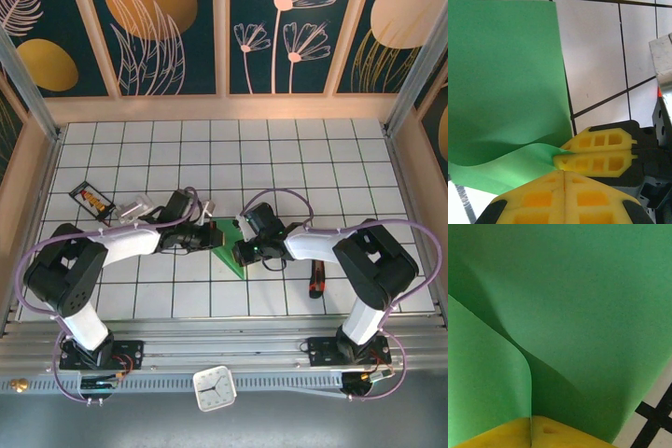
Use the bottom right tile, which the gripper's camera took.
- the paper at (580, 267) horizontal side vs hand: right
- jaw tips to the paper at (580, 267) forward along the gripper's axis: 1.9 cm
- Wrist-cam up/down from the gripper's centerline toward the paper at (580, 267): up
